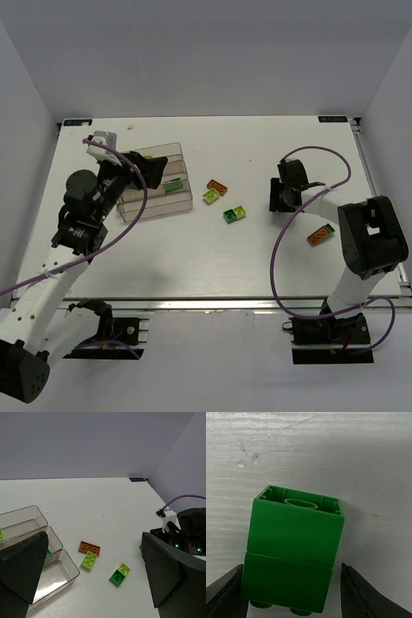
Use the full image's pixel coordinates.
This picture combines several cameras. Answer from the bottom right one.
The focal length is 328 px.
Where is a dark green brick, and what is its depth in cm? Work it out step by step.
Position in the image: (295, 534)
Edge pixels: (247, 542), (334, 560)
Apparent span = √((334 - 247)² + (560 - 542)²) = 89 px
Actual span ≈ 3.1 cm
Depth = focal length · actual span / apparent span = 328 · 3.1 / 89 = 11.4 cm
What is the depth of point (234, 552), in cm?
14.9
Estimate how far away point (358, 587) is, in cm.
11.6
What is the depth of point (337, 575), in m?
0.15
